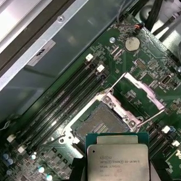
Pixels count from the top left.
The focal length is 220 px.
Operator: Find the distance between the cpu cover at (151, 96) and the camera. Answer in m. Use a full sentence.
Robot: The distance from the camera to the cpu cover at (151, 96) is 0.26 m.
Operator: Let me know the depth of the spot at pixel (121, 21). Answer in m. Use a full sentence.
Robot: The camera depth at the spot at pixel (121, 21) is 0.30 m.
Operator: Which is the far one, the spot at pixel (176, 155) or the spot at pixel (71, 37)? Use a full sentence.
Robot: In terms of distance to the camera, between the spot at pixel (176, 155) and the spot at pixel (71, 37) the larger belongs to the spot at pixel (176, 155).
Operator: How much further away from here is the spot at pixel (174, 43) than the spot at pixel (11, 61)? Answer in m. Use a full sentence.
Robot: The depth gap between the spot at pixel (11, 61) and the farther spot at pixel (174, 43) is 0.15 m.
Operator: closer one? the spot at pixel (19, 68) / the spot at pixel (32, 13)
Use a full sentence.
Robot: In this photo, of the spot at pixel (19, 68) and the spot at pixel (32, 13), the one closer to the camera is the spot at pixel (19, 68).
